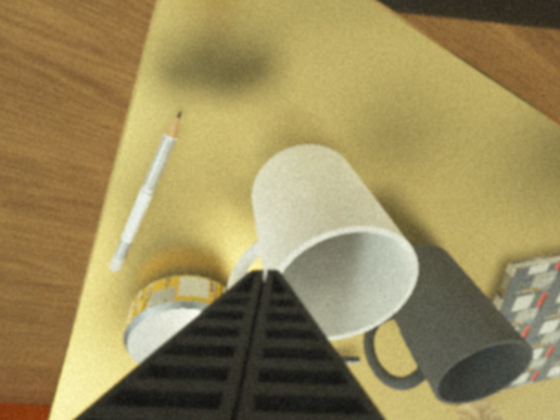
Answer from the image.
Which has the larger distance to the camera, the can at column 166, row 312 or point column 15, row 209?
Point column 15, row 209
Which has the larger distance to the camera, point column 51, row 224 or the pencil at column 146, row 194?
Point column 51, row 224
Which has the larger distance to the camera, point column 245, row 21 or point column 557, row 322?
Point column 557, row 322
Which has the larger distance to the camera, point column 328, row 40 or the mug at column 335, row 267?
The mug at column 335, row 267
Which has the larger distance to the camera, point column 440, row 37 or point column 146, row 119?
Point column 440, row 37
How far is the pencil at column 146, row 194 from the can at column 166, row 312?
0.085 m
Please give distance of the mug at column 335, row 267 from point column 15, row 209.
1.284 m
